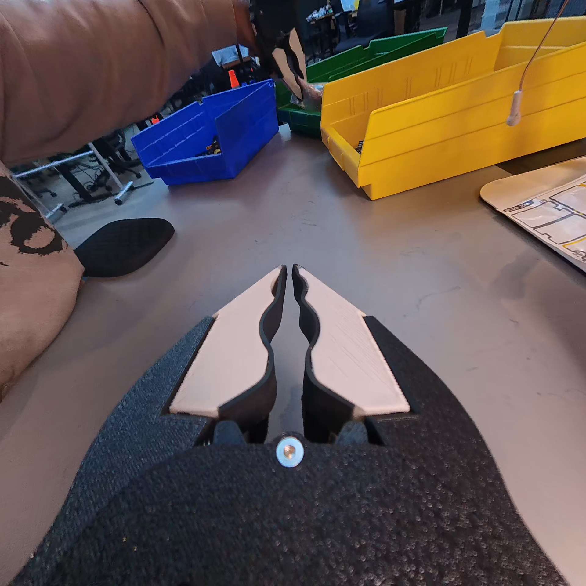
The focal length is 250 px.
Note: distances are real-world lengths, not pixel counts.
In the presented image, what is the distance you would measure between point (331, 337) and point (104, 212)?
333.1 cm

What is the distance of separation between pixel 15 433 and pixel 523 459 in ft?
1.216

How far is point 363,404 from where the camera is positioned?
0.065m

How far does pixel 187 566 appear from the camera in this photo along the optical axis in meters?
0.038

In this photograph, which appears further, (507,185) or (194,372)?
(507,185)

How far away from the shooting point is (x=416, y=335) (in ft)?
0.607

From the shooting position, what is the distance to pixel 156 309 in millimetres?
280

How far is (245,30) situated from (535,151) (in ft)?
1.583

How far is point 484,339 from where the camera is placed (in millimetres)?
171

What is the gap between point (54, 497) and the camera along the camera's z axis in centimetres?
17.0

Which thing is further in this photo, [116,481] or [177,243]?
[177,243]

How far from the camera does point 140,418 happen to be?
61 millimetres

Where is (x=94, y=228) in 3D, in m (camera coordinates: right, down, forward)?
(-1.880, -0.610, 2.324)

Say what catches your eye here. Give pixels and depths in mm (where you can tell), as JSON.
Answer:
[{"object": "green bin", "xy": [374, 47], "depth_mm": 602}, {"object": "brown sleeve", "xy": [95, 63], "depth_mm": 295}, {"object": "grey table", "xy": [317, 222], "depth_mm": 319}, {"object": "printed sheet", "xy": [545, 215], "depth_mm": 223}, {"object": "blue bin", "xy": [206, 142]}, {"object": "long yellow bin", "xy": [444, 127], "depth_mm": 260}]

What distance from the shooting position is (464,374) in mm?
160

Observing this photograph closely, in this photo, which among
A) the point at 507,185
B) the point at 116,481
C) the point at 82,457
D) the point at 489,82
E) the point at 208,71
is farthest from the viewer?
the point at 208,71

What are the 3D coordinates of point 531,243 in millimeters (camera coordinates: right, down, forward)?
(209, -44, 216)

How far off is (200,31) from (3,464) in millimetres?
564
